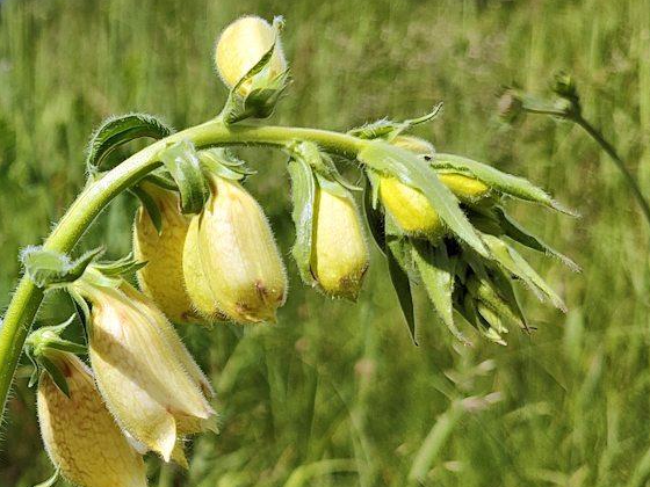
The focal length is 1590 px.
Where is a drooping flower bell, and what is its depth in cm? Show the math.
Location: (143, 365)
Endpoints: (89, 268), (178, 456)
Span in the image = √((178 - 89)² + (456 - 268)²) = 208 px
Physical span ≈ 3.5 cm
Distance = focal length · physical span / span in the image = 1590 · 3.5 / 208 = 26.8 cm
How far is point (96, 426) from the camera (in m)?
0.282
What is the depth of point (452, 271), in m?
0.258
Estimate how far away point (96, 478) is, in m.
0.285
